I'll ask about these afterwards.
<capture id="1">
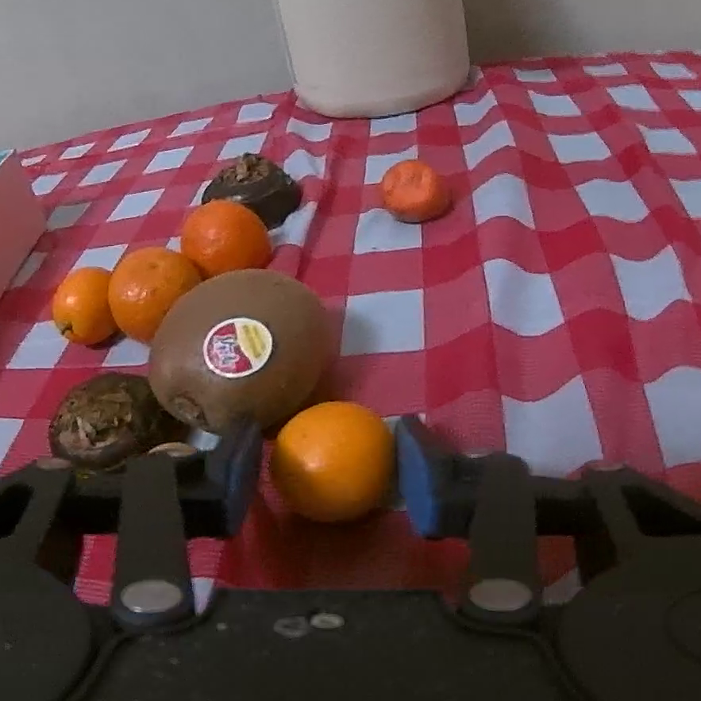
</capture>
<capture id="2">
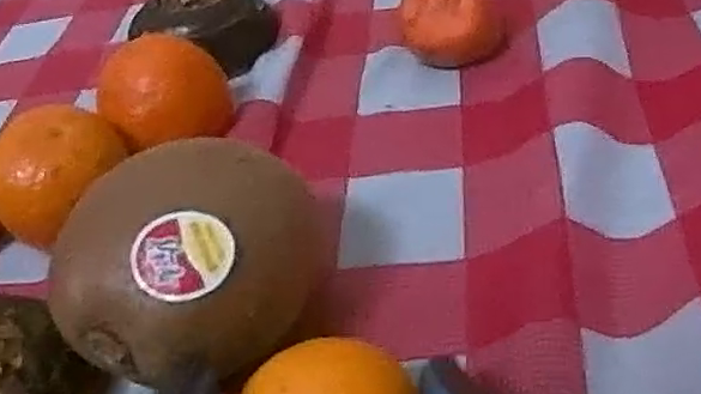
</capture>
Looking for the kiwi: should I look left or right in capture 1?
Left

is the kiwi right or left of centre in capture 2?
Left

